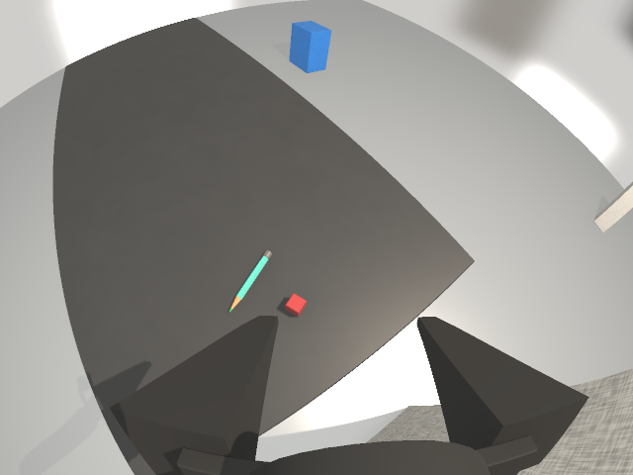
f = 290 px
**the surface at (335, 287) less than 16 centimeters from the end effector fingertips**
no

**Where is the cube at (295, 305) left-right relative to the gripper fingers, and how far? Tell me briefly.**
Looks like 5.4 centimeters to the left.

**Check whether the pencil at (251, 278) sits less than 43 centimeters away from the jaw tips.**
yes

**Moving forward 10 centimeters along where it's aimed, does the hand stay short of the surface at (312, 248)?**
yes

**Robot self-check: advance 50 centimeters in gripper direction; still short of the cube at (295, 305)?**
no

**pointing line of jaws within 4.6 centimeters of the surface at (312, 248)**
no

**Determine the left-right offset of the surface at (211, 277) from the fingertips. Tell me briefly.**
Probably 17.8 centimeters to the left.

